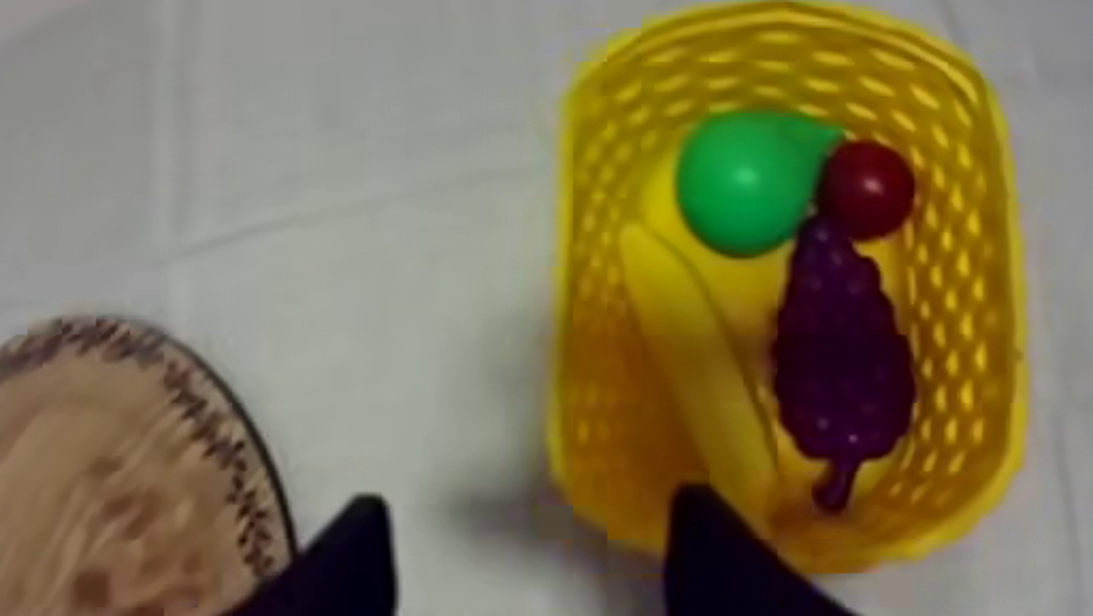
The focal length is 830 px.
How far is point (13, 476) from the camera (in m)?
0.436
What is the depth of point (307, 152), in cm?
43.8
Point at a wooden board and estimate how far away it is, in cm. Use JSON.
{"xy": [109, 525], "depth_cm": 42.0}
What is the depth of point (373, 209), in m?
0.427
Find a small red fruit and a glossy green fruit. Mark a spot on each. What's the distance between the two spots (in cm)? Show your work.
Small red fruit: pixel (870, 182), depth ≈ 34.6 cm
Glossy green fruit: pixel (755, 152), depth ≈ 34.2 cm
Offset across the image ≈ 5.5 cm
Depth offset = 34.6 - 34.2 = 0.4 cm
Straight-line distance = √(offset across the image² + depth offset²) = √(5.5² + 0.4²) = 5.5 cm
